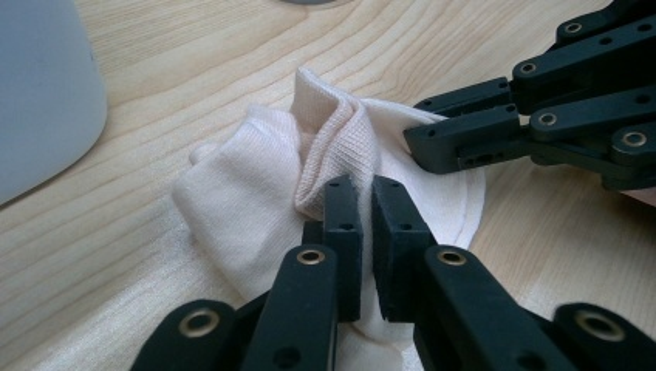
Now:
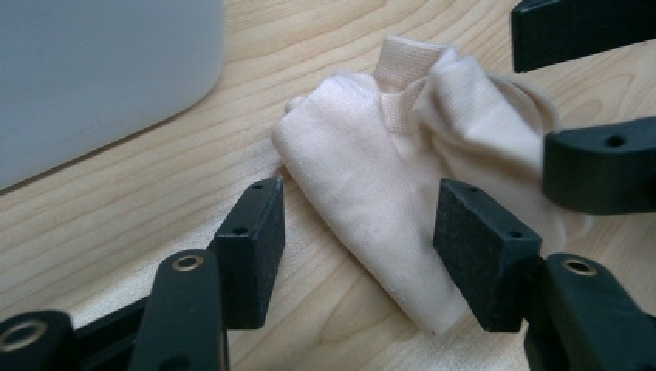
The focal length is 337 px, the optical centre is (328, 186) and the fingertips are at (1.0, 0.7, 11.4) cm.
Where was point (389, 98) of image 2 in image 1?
[308, 139]
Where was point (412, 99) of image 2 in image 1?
[321, 154]
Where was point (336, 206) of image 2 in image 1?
[252, 272]
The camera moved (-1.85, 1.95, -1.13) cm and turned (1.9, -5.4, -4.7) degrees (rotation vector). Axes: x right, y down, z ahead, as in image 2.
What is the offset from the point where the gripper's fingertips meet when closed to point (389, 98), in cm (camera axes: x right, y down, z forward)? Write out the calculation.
Same point in image 1: (308, 139)
Lens distortion: small
Without the rotation = (308, 139) rotated by (-1.9, 5.4, 4.7) degrees = (343, 150)
Shift in y = 150 - 98 = 52 px
Pixels from centre = 150 - 186 = -36 px
Depth = (focal length × move down - pixels from centre × move ahead) / shift = (337 × 1.95 - (-36) × (-1.13)) / 52 = (657.15 - 40.68) / 52 = 616.47 / 52 = 11.9 cm
Right of the camera = (x - centre x) × depth / focal length = (389 - 328) × 11.9 / 337 = 2.2 cm
Down from the camera = (y - centre y) × depth / focal length = (98 - 186) × 11.9 / 337 = -3.1 cm
From the fingertips = (right, down, depth) - fingertips = (2.2, -3.1, 11.9) - (1.0, 0.7, 11.4) = (1.2, -3.8, 0.5) cm
Would the fingertips close on that exact spot? no
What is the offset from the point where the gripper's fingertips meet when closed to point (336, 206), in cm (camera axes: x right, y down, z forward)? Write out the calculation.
Same point in image 1: (252, 272)
Lens distortion: small
Without the rotation = (252, 272) rotated by (-1.9, 5.4, 4.7) degrees = (277, 277)
Shift in y = 277 - 206 = 71 px
Pixels from centre = 277 - 186 = 91 px
Depth = (focal length × move down - pixels from centre × move ahead) / shift = (337 × 1.95 - 91 × (-1.13)) / 71 = (657.15 - (-102.83)) / 71 = 759.98 / 71 = 10.7 cm
Right of the camera = (x - centre x) × depth / focal length = (336 - 328) × 10.7 / 337 = 0.3 cm
Down from the camera = (y - centre y) × depth / focal length = (206 - 186) × 10.7 / 337 = 0.6 cm
From the fingertips = (right, down, depth) - fingertips = (0.3, 0.6, 10.7) - (1.0, 0.7, 11.4) = (-0.7, -0.1, -0.7) cm
Would the fingertips close on that exact spot? yes
